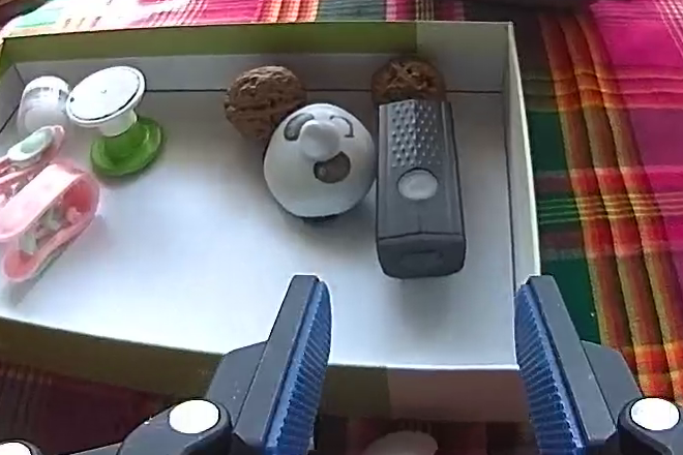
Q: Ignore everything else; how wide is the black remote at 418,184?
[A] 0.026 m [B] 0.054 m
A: A
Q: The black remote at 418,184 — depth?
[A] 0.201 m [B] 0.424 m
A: A
